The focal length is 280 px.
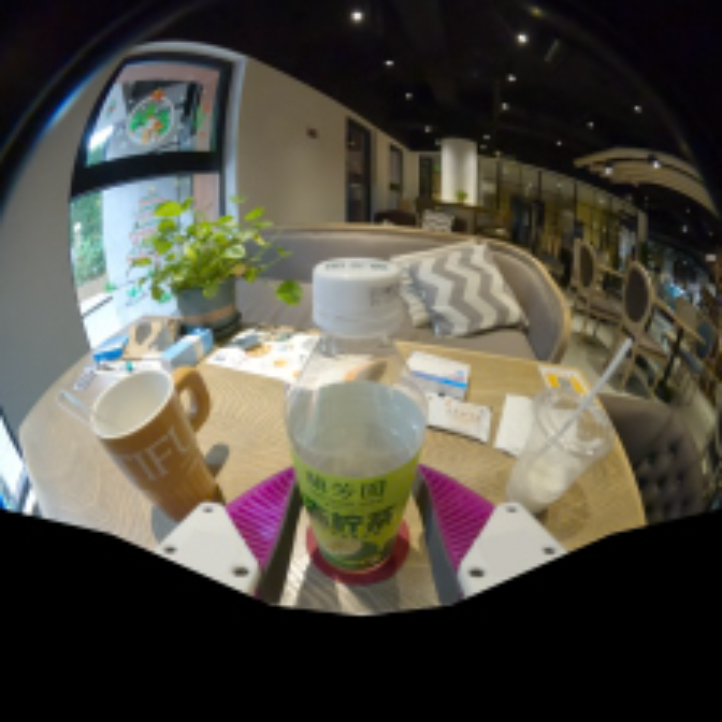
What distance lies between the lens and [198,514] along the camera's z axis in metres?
0.080

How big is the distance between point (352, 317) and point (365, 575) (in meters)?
0.208

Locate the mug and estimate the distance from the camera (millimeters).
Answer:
(149,433), 145 millimeters

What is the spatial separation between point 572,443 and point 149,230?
1.774 meters

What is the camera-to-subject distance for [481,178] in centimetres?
437.7

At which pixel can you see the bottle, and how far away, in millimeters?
(356,436), 88 millimeters

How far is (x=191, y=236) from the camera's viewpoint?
42.6 centimetres

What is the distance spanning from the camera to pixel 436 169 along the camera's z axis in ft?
15.436

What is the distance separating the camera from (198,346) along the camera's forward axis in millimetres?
438

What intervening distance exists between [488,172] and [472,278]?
5130mm

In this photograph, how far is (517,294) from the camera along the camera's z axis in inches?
42.37

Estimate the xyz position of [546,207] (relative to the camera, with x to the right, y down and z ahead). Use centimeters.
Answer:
(374.7, -309.5, 415.7)

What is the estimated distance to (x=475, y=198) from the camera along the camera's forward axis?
397.3 centimetres

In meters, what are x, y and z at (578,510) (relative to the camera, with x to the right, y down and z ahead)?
(0.236, 0.166, 0.199)

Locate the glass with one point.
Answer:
(556, 452)

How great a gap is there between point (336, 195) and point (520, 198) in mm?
4009

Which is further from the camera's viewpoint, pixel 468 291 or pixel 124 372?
pixel 468 291

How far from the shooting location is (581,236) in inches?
158.11

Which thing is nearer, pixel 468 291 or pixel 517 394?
pixel 517 394

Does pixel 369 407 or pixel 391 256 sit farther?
pixel 391 256

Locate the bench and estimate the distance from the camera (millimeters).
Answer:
(539,294), 955 millimeters
